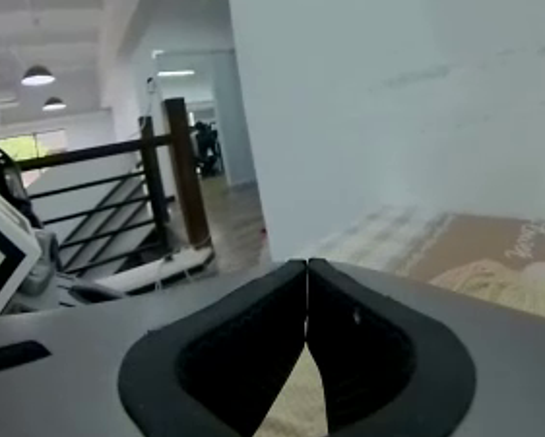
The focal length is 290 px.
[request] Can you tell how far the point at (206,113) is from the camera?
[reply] 461.7 cm.
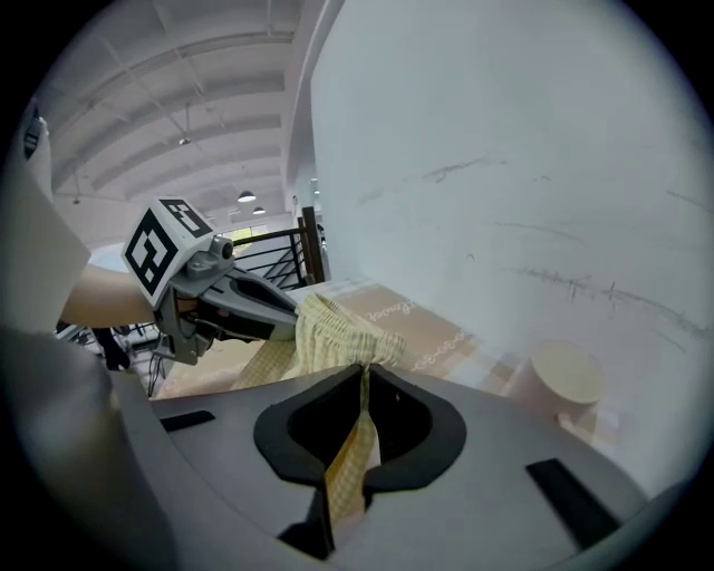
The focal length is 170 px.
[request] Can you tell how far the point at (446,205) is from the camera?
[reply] 26.6 cm.
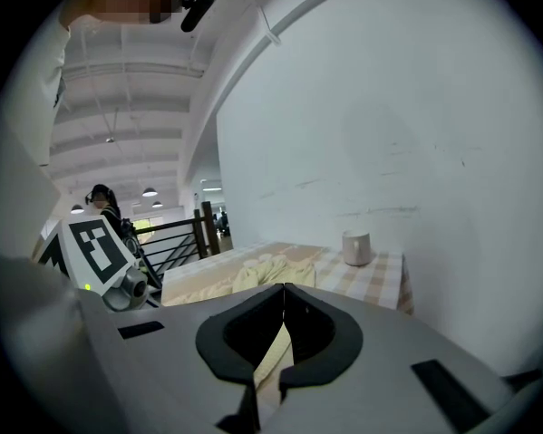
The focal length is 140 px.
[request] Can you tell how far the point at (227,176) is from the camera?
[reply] 123.6 cm.
